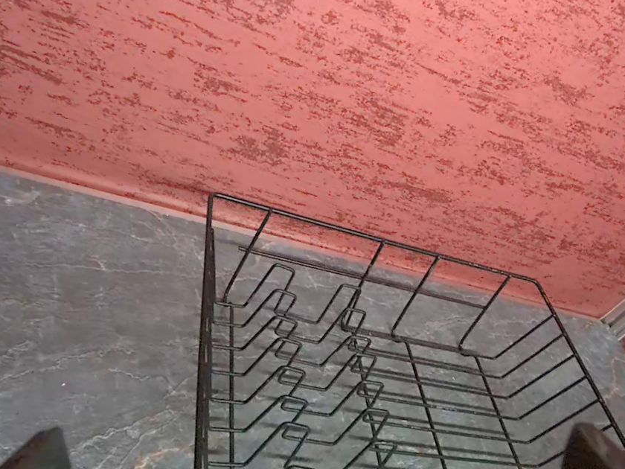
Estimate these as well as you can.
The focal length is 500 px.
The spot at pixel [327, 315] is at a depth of 631 millimetres.
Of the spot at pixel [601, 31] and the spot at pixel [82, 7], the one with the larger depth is the spot at pixel [601, 31].
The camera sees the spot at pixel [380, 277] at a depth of 723 millimetres.
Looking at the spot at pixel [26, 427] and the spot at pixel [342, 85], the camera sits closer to the spot at pixel [26, 427].
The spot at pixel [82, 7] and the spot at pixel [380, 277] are 486 millimetres apart.
